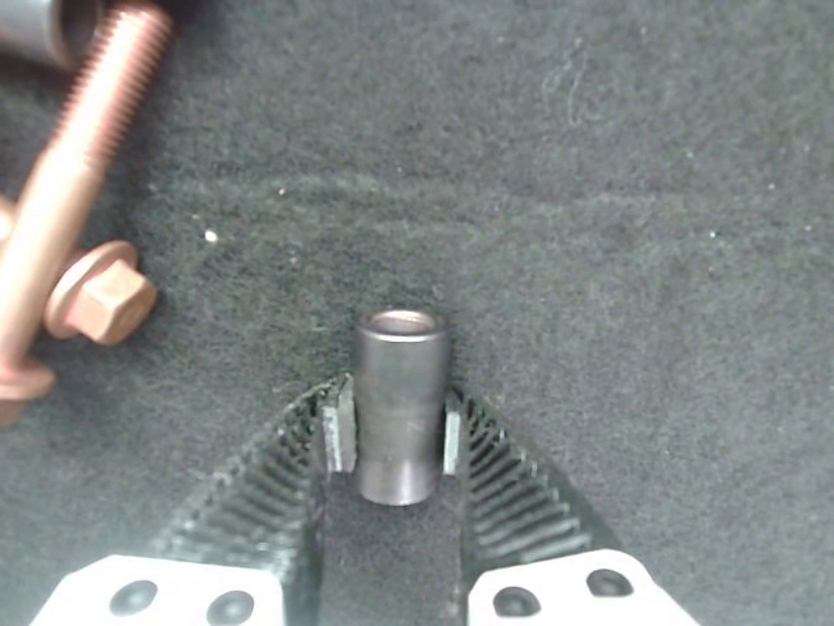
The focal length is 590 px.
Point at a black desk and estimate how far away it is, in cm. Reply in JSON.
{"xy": [626, 194], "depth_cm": 10.6}
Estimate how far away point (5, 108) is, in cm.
10.6
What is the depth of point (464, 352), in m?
0.118
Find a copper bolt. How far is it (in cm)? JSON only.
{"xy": [73, 171], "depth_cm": 9.5}
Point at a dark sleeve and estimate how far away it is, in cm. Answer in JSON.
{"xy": [400, 354], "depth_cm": 10.3}
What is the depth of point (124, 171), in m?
0.109
